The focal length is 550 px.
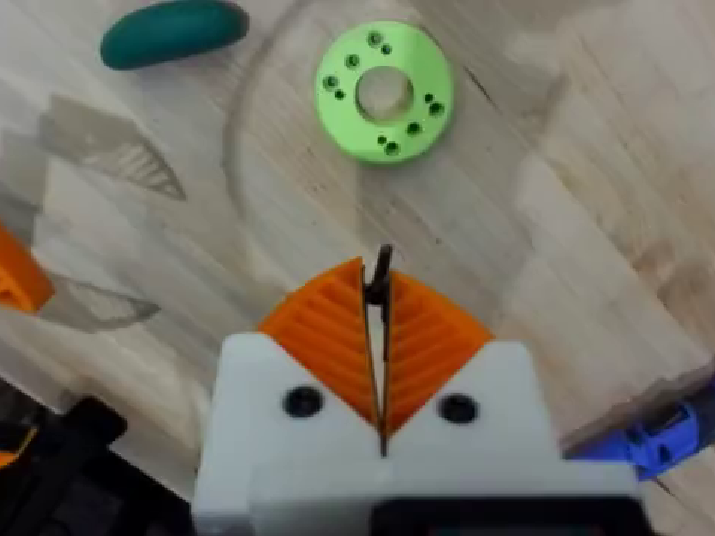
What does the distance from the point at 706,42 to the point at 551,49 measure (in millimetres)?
98

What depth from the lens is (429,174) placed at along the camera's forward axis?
383mm

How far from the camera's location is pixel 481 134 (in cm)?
36.9

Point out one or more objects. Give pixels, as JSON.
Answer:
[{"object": "screw", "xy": [383, 267]}]

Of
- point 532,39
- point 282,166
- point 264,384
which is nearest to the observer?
point 264,384

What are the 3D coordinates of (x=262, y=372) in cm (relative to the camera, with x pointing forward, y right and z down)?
(14.9, -2.6, 2.9)

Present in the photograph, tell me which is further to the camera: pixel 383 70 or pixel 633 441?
pixel 633 441

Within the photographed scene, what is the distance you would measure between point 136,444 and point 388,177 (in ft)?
1.11

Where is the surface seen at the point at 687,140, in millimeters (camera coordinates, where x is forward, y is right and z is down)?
(366, 226, -87)

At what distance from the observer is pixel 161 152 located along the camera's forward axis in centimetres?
38.2

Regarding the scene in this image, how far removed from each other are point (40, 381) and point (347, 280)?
409 mm

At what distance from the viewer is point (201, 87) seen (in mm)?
362

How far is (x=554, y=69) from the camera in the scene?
1.144ft

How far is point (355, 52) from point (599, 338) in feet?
0.96

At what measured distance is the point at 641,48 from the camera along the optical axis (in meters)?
0.34

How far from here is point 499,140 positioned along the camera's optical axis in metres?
0.37

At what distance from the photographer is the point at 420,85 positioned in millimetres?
337

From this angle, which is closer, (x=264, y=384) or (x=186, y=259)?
(x=264, y=384)
